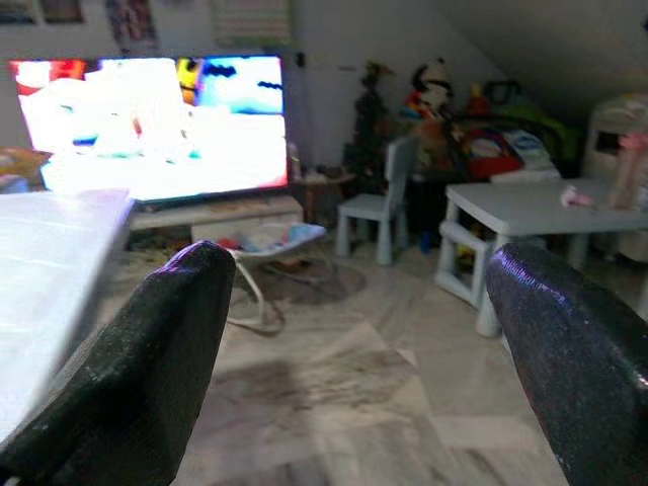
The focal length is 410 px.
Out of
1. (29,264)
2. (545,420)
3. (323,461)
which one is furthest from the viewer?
(323,461)

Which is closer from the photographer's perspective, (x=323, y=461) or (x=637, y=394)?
(x=637, y=394)

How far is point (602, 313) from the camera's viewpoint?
0.07m

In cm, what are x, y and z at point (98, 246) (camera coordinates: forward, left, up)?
(58.2, 32.0, -1.3)

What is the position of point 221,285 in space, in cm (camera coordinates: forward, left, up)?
(9.3, 2.3, -1.1)

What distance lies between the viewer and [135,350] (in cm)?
6.0

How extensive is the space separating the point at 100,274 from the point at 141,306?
502 millimetres

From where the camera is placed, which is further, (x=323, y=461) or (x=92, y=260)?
(x=323, y=461)

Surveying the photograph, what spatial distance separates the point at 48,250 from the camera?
0.57 metres

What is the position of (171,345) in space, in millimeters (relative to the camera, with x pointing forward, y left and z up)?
(65, 24, -17)

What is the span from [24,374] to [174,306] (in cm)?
35.5

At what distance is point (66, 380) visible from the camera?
0.06 m

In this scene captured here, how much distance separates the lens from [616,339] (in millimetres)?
63

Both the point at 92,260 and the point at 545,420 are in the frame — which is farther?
the point at 92,260

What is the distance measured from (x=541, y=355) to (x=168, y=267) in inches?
2.93

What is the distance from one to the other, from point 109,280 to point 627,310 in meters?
0.57

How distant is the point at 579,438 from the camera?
2.69 inches

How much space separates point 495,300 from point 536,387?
24 mm

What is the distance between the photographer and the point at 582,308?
0.07m

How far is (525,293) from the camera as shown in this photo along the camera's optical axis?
84 mm

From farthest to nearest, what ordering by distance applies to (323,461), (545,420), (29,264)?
(323,461) → (29,264) → (545,420)

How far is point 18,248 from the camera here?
58.7 cm

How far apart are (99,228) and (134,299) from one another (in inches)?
26.22
